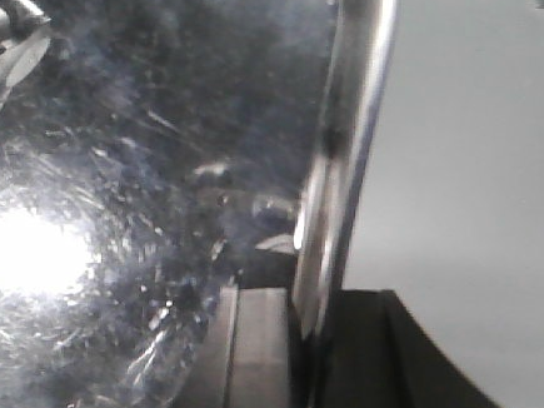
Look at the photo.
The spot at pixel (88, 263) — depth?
16.9 cm

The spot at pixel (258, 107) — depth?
16.5 cm

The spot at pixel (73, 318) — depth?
17.1 cm

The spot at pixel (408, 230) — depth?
107.2 cm

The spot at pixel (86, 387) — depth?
17.1 cm

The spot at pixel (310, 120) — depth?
16.3 cm

